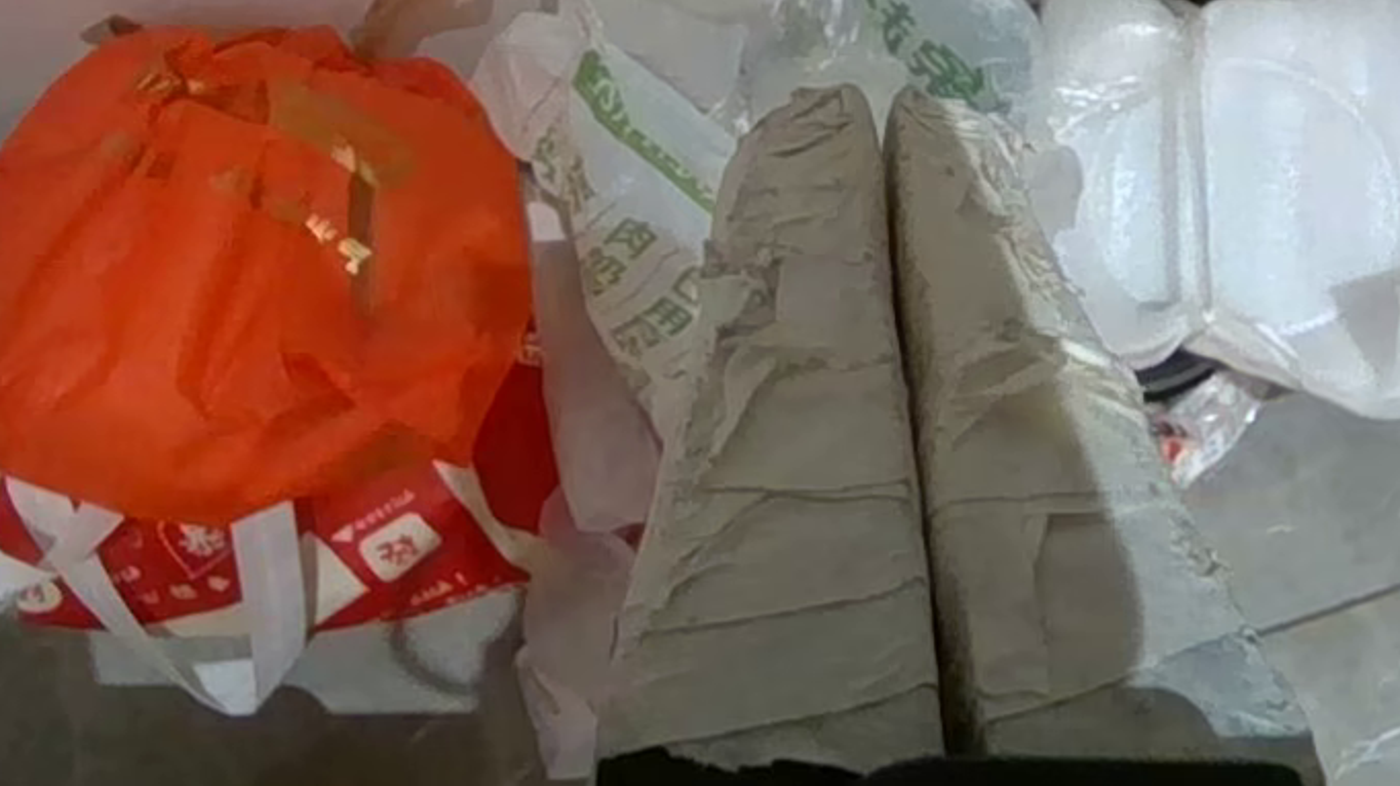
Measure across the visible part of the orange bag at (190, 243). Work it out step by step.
Real span ≈ 19.9 cm
Edge pixels: (136, 27), (256, 507)
Span in pixels = √((256 - 136)² + (507 - 27)²) = 495 px
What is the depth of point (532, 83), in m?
0.523
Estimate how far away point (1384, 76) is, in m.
0.653
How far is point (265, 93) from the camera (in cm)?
51.0
